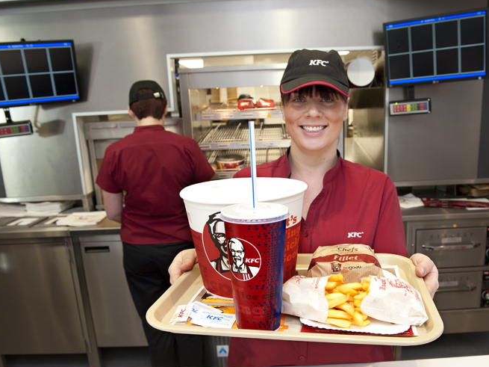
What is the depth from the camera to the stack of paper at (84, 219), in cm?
268.4
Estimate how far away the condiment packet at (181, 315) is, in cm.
77.3
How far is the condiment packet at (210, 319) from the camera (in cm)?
74.1
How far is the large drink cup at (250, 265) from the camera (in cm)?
65.2
